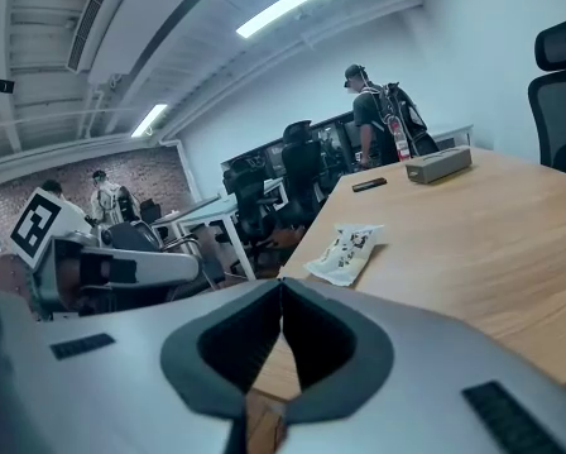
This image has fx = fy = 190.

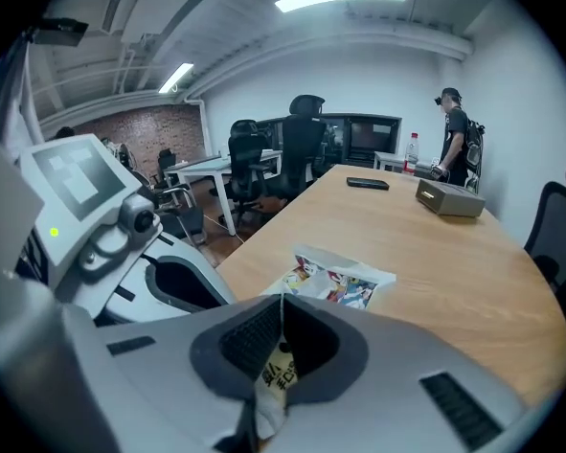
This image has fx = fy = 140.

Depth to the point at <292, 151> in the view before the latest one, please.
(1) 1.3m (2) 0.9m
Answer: (1)
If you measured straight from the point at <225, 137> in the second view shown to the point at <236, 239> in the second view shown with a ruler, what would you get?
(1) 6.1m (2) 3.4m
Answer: (2)
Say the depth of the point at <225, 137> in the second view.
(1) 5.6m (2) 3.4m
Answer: (2)
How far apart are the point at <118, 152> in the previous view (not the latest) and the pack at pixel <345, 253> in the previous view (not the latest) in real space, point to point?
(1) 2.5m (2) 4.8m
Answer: (2)
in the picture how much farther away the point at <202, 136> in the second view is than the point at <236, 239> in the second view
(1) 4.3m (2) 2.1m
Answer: (2)
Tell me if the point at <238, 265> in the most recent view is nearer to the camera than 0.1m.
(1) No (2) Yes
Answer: (1)
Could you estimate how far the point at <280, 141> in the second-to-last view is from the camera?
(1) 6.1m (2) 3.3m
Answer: (2)
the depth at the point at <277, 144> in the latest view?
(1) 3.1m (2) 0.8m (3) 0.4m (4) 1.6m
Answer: (1)
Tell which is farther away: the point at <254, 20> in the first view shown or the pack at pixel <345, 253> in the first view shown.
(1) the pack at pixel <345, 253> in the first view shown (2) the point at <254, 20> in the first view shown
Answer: (2)
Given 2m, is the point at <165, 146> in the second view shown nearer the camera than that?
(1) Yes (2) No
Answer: (2)
